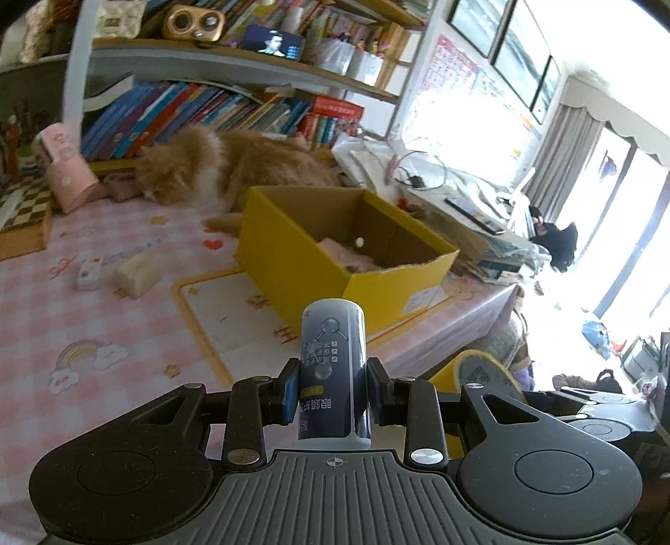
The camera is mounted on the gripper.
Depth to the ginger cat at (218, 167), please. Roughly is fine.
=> 55 centimeters.
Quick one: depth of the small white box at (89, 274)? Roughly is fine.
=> 31 centimeters.
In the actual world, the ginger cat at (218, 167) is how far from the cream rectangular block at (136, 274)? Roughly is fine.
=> 32 centimeters.
